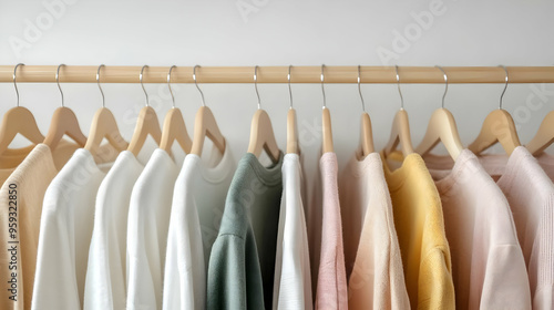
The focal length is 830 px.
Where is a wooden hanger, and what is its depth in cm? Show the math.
Location: (263, 131)
Endpoints: (254, 68), (273, 162)
Size in pixels = sqrt((273 - 254)^2 + (162 - 68)^2) = 96 px
Actual size ≈ 20.0 cm
Distance from the camera = focal length * actual size / size in pixels = 830 * 20.0 / 96 = 172.9 cm
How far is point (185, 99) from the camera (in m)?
2.106
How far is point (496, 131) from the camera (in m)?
1.750
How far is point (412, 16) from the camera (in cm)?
208.9
